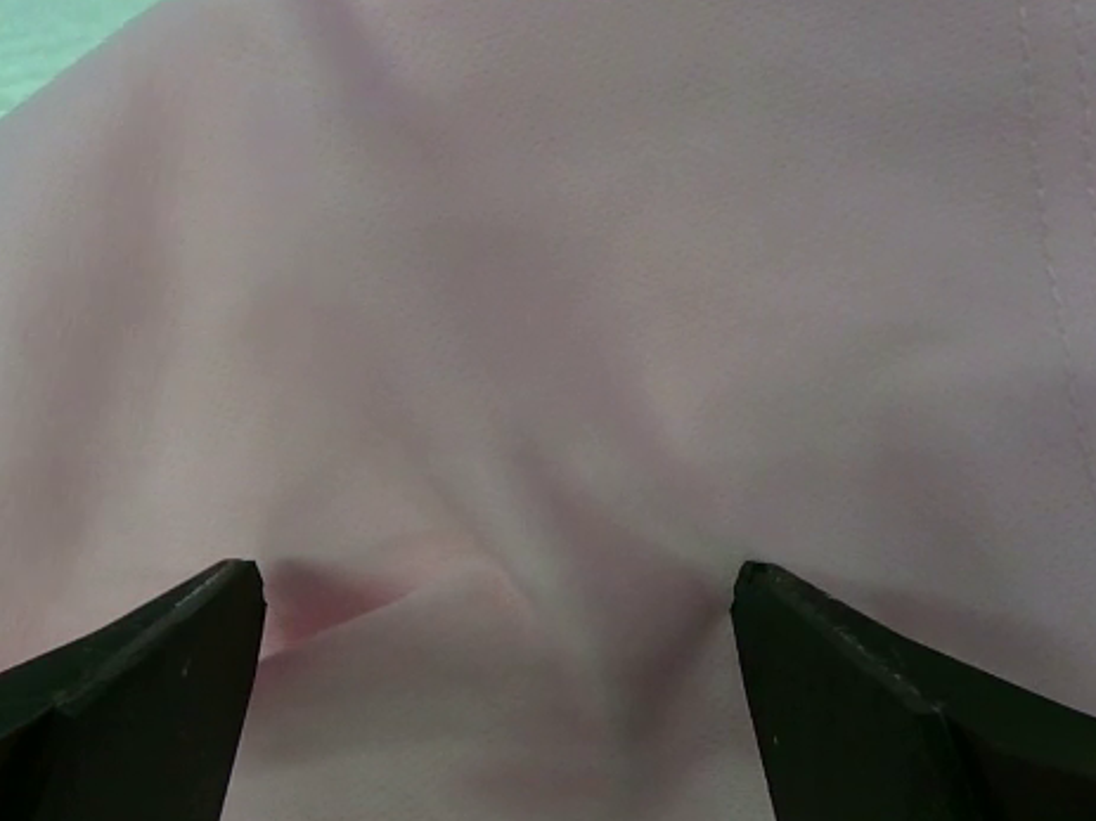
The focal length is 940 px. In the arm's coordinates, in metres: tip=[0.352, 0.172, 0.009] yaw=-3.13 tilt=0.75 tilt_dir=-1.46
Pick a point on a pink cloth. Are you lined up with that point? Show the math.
Pink cloth: pixel (519, 261)
Going straight down, the gripper lands at: (493, 583)
Error right in the picture ~ 0.005 m
Error up in the picture ~ 0.051 m
Picture right, in the arm's axes = (cos(yaw), sin(yaw)) = (cos(-3.13), sin(-3.13)) = (-1.000, -0.012)
Picture up, in the arm's axes = (-sin(yaw), cos(yaw)) = (0.012, -1.000)
Move = error right * picture right + error up * picture up = 0.005 * (-1.000, -0.012) + 0.051 * (0.012, -1.000) = (-0.004, -0.051) m
New position = tip + move = (0.352, 0.172) + (-0.004, -0.051) = (0.348, 0.121) m
Distance to move = sqrt((-0.004)**2 + (-0.051)**2) = 0.051 m
Lined up (within 0.02 m)? 0.051 >= 0.02, so no
